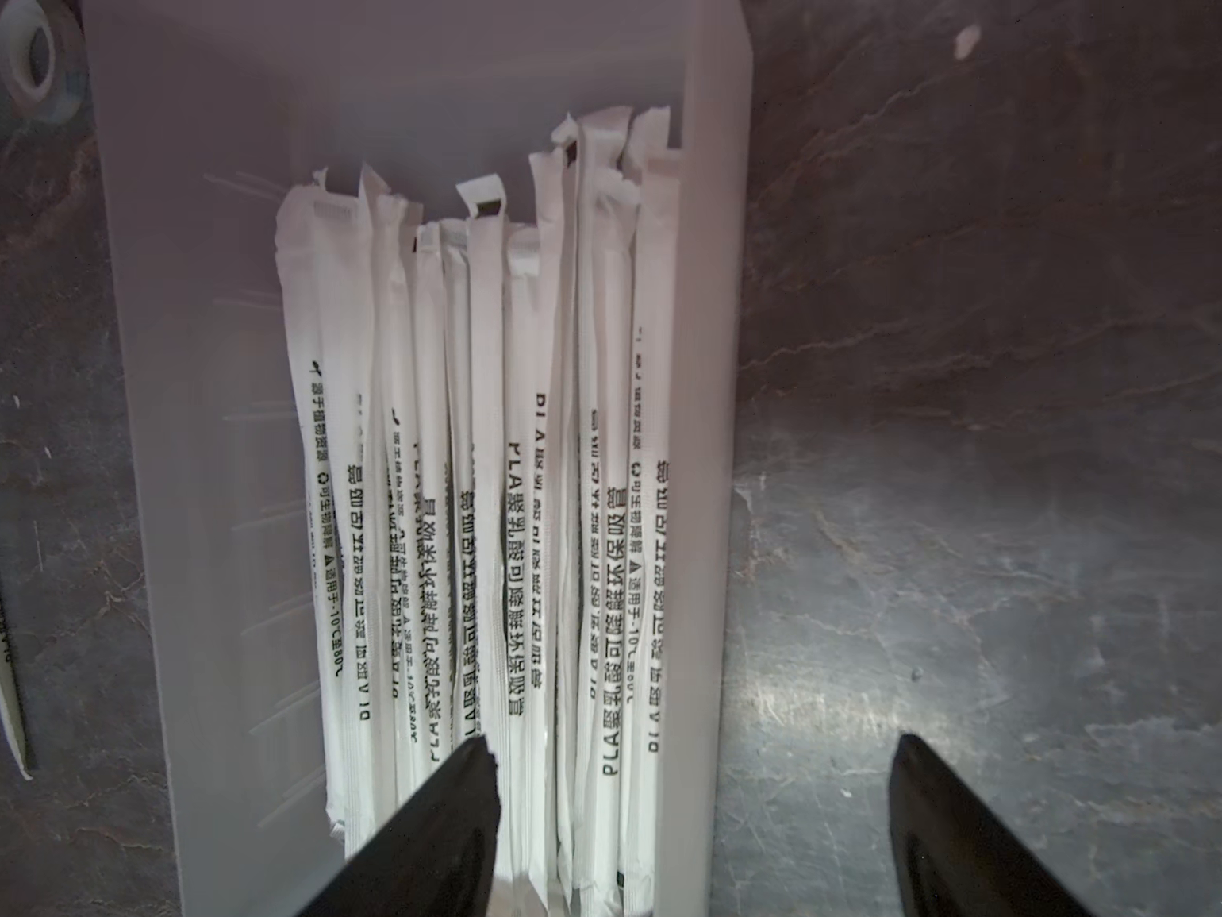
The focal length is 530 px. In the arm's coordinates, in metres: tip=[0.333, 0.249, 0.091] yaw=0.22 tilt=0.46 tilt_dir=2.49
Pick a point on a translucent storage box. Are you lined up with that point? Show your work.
Translucent storage box: at (244, 94)
Spot straight below the gripper: (764, 610)
Offset right in the picture ≈ -0.175 m
Offset up in the picture ≈ 0.157 m
Picture right, in the arm's axes = (cos(yaw), sin(yaw)) = (cos(0.22), sin(0.22)) = (0.976, 0.218)
Picture up, in the arm's axes = (-sin(yaw), cos(yaw)) = (-0.218, 0.976)
Move = offset right × picture right + offset up × picture up = -0.175 × (0.976, 0.218) + 0.157 × (-0.218, 0.976) = (-0.205, 0.115) m
Target = tip + move = (0.333, 0.249) + (-0.205, 0.115) = (0.128, 0.364) m
Distance to move = √((-0.205)² + 0.115²) = 0.235 m
Lined up (within 0.02 m)? 0.235 ≥ 0.02, so no
